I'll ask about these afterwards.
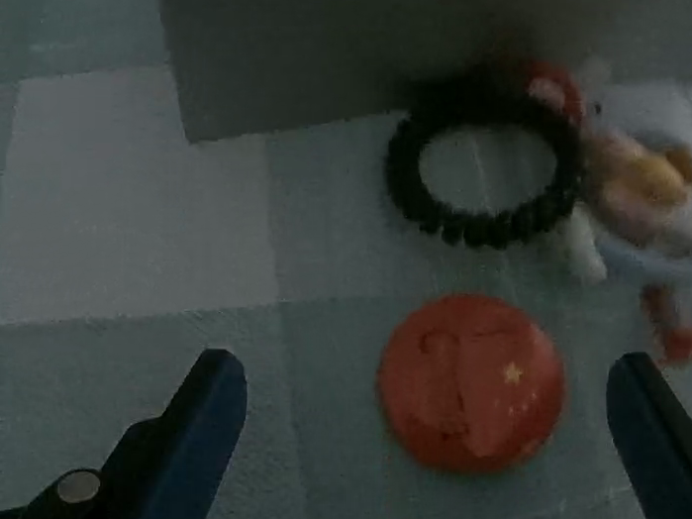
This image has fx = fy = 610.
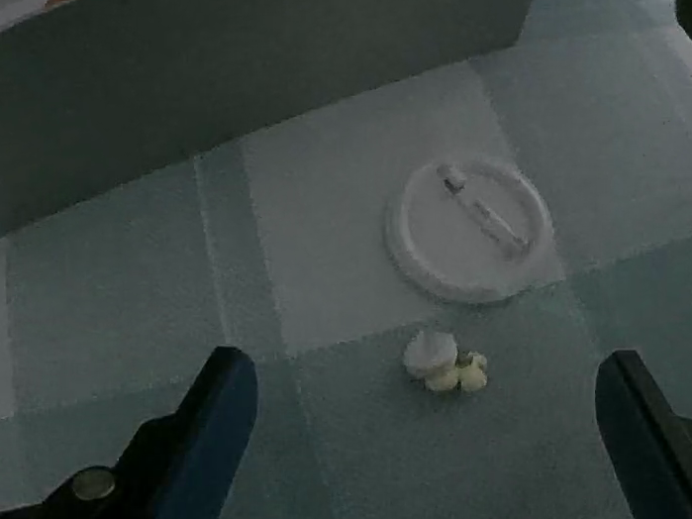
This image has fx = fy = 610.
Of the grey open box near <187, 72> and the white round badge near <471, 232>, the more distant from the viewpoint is the white round badge.
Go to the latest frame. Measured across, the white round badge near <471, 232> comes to 4.2 cm.
